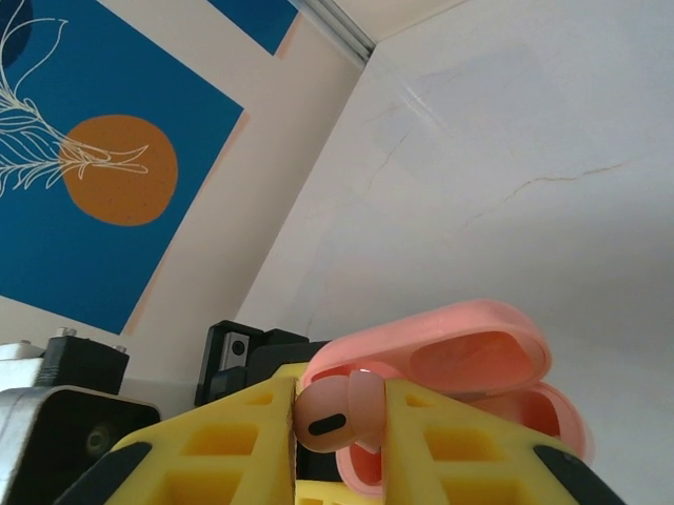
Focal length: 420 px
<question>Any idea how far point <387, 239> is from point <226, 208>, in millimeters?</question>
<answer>338 mm.</answer>
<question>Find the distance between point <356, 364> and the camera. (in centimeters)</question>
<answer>10 cm.</answer>
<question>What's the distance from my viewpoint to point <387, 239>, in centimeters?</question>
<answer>46 cm.</answer>
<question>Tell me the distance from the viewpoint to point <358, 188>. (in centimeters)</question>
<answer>55 cm.</answer>
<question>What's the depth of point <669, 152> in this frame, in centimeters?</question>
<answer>27 cm.</answer>
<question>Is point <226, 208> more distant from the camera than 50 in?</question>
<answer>No.</answer>
